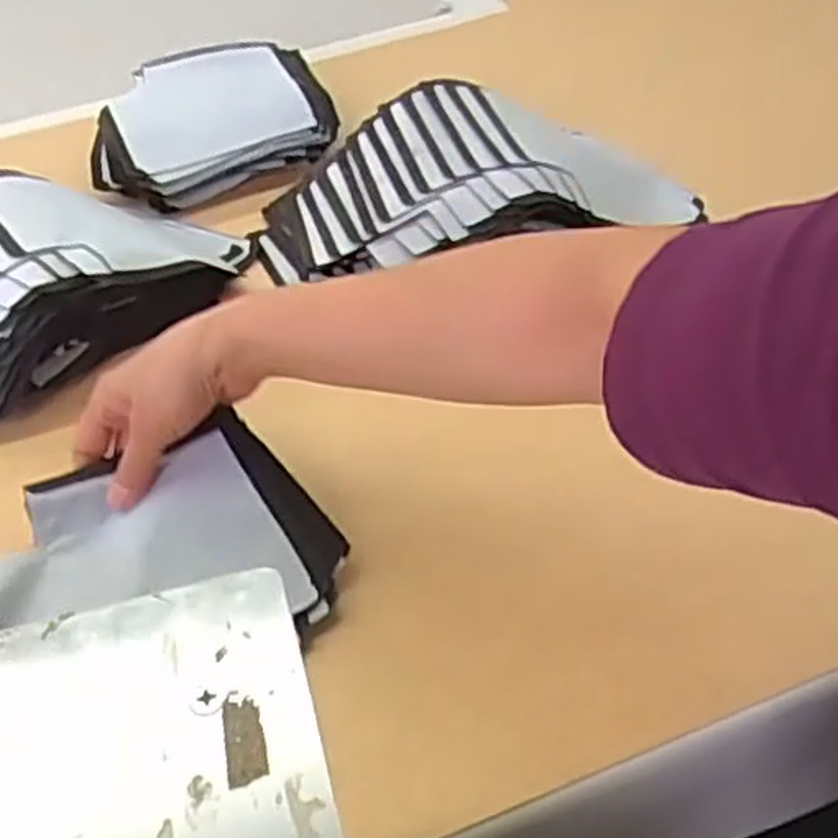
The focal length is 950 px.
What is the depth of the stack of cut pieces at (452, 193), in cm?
70.4
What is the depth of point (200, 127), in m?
0.799
